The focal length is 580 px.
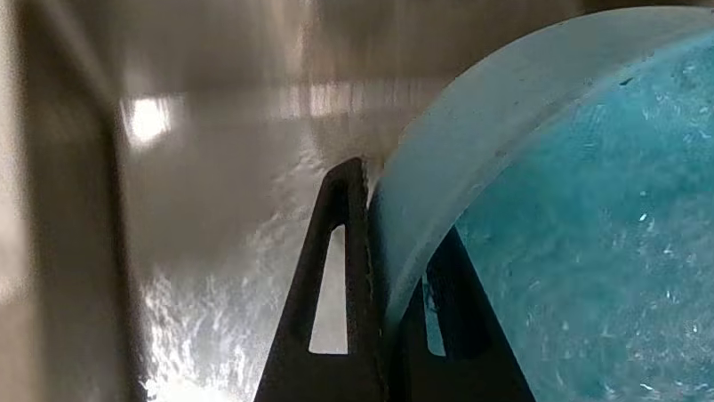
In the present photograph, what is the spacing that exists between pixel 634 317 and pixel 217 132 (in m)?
0.390

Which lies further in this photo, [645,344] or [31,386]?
[31,386]

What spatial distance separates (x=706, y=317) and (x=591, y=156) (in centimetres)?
5.2

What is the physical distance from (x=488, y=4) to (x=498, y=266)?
12.64 inches

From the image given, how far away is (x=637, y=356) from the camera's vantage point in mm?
152

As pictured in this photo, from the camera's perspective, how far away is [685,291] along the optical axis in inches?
6.00

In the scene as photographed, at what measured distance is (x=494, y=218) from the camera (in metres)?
0.145

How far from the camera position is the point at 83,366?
294mm

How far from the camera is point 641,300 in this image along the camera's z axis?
0.504 feet

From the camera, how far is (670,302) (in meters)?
0.153

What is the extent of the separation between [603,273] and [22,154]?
0.250 m

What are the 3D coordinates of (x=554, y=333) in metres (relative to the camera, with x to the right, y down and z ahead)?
(0.050, 0.034, 0.152)

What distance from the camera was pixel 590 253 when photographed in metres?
0.152

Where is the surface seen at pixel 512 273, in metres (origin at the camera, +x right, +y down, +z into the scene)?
(0.039, 0.018, 0.149)

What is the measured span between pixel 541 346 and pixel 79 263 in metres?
0.250

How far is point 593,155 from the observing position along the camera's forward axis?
0.140 meters

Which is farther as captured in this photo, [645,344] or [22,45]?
[22,45]

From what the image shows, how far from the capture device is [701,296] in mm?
152

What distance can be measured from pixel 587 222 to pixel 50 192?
247mm

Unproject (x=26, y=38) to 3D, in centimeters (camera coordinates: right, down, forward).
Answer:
(-16.4, -8.1, 27.4)

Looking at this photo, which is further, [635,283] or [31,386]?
[31,386]
